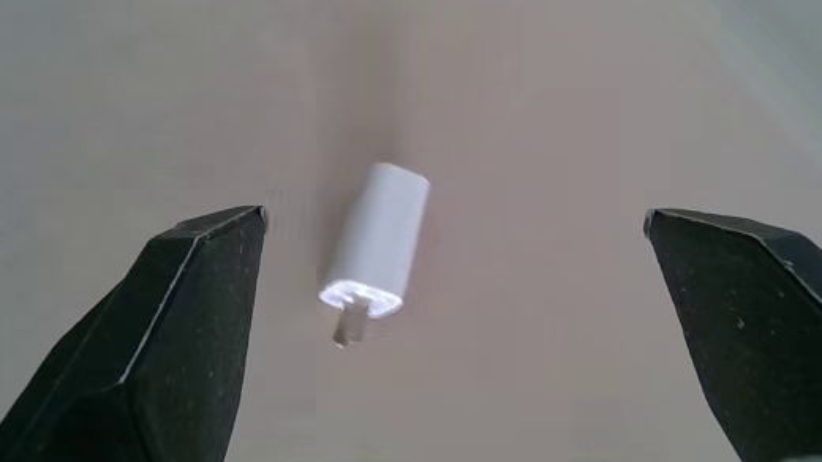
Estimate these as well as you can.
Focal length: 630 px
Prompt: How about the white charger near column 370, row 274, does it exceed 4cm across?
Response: no

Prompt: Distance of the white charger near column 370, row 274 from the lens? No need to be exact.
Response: 22cm

